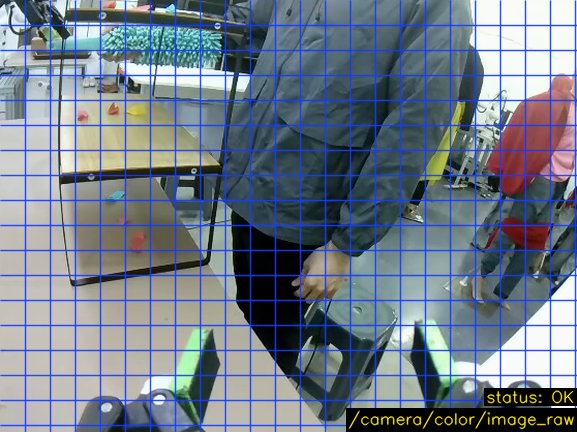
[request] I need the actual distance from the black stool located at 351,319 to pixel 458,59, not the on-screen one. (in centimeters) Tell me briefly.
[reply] Straight line: 92 cm.
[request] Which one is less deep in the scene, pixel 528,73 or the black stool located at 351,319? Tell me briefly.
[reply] It looks like the black stool located at 351,319 is nearer.
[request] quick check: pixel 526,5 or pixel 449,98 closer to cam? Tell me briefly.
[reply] pixel 449,98
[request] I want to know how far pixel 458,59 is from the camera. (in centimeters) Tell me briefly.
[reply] 50 cm from the camera.
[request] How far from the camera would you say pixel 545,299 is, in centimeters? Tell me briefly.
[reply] Roughly 246 cm.
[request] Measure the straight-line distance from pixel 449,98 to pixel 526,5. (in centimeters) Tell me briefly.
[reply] Roughly 573 cm.
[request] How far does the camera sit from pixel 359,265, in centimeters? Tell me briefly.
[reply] That's 229 cm.
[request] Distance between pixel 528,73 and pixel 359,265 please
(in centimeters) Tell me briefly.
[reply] They're about 458 cm apart.
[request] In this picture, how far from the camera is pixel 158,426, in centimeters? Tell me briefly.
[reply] It's 8 cm away.
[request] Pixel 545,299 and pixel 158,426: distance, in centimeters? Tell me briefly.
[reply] It comes to 325 cm.
